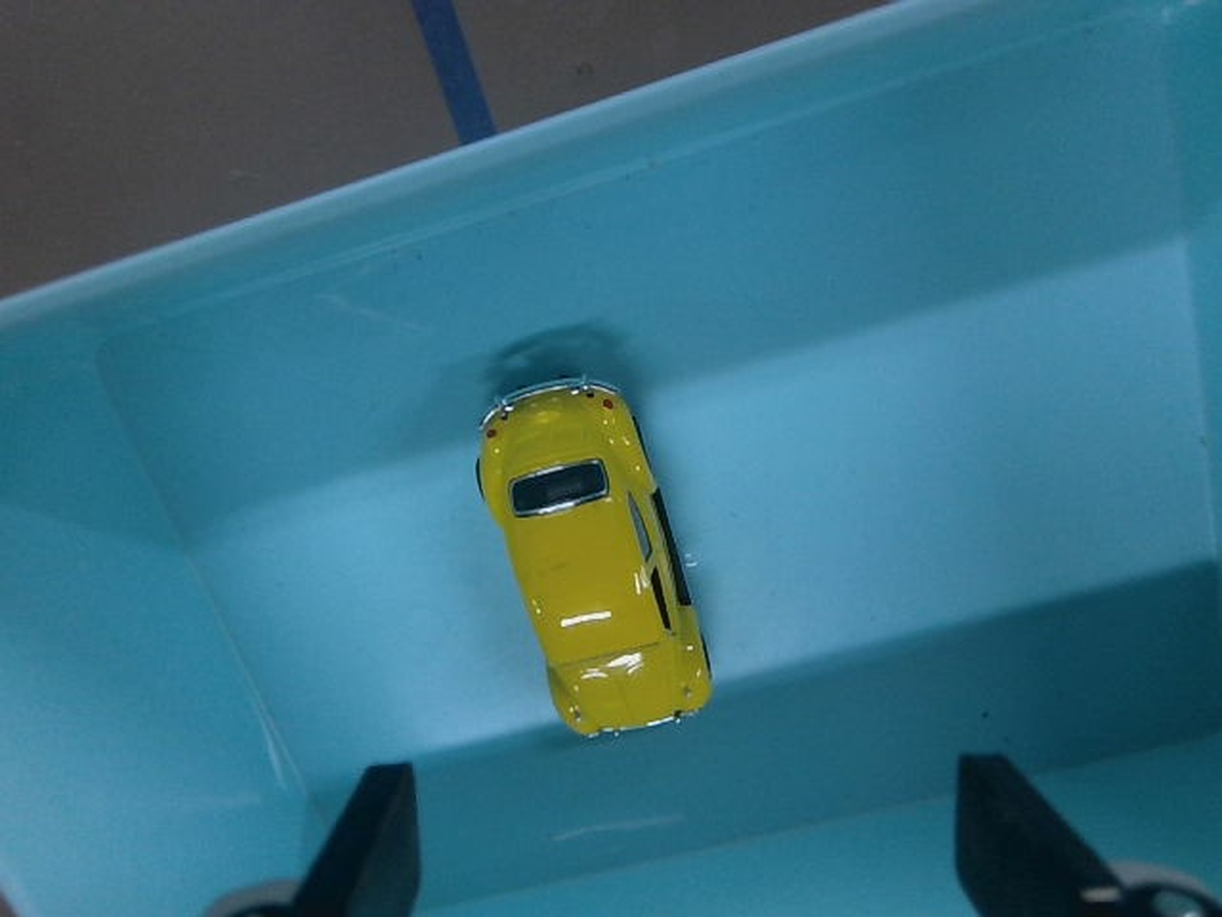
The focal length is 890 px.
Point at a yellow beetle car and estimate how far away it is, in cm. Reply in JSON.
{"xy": [562, 469], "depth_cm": 22.9}
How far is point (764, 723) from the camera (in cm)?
28.6
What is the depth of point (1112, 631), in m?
0.269
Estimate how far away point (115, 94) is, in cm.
23.5
